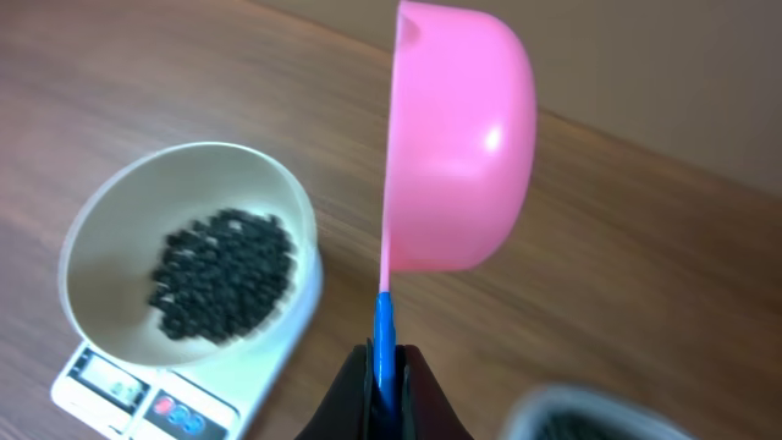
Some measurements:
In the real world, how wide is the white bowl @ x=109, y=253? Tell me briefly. roughly 16.9 centimeters
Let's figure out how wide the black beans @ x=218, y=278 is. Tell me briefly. Approximately 10.9 centimeters.
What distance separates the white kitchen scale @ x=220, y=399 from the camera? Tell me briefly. Its depth is about 30.2 centimeters.
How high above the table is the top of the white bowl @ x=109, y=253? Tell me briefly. Its top is 10.3 centimeters up.
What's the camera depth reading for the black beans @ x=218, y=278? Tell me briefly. Approximately 30.9 centimeters.
